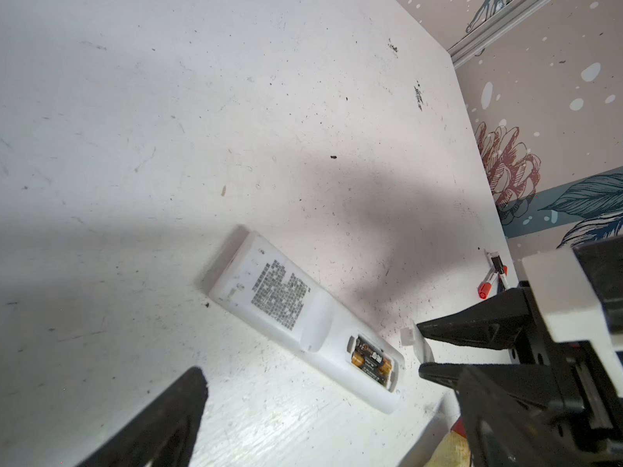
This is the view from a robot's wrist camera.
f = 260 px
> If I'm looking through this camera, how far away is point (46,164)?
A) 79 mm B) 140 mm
B) 140 mm
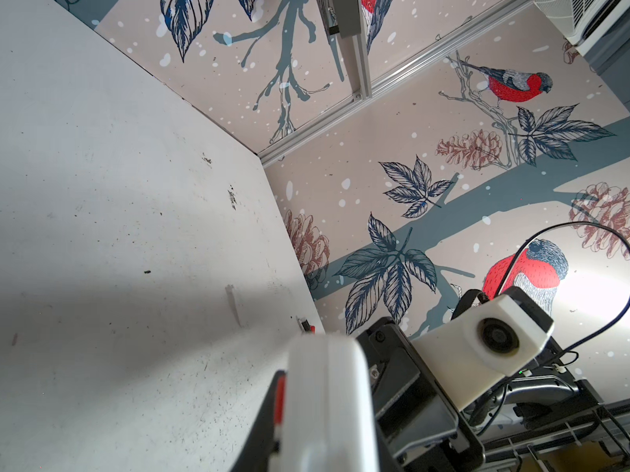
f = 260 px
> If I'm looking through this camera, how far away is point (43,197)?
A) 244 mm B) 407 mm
A) 244 mm
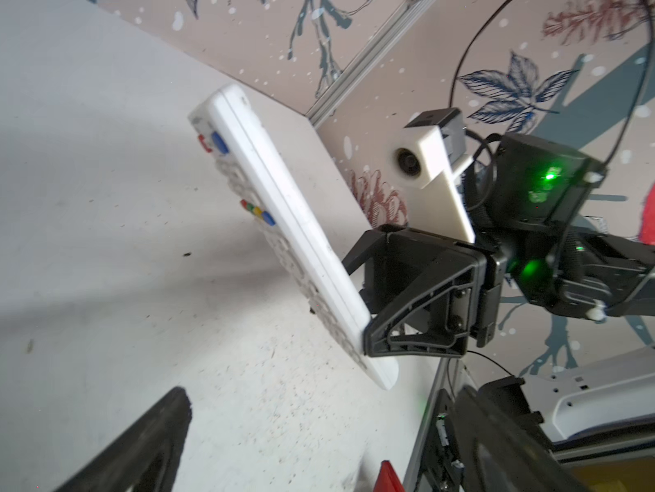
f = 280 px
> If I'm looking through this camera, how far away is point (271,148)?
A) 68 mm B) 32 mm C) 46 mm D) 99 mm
D) 99 mm
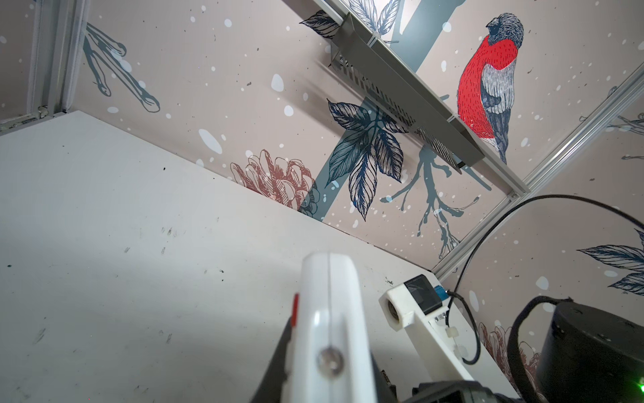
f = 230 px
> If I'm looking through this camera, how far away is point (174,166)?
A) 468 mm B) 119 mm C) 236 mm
A) 468 mm
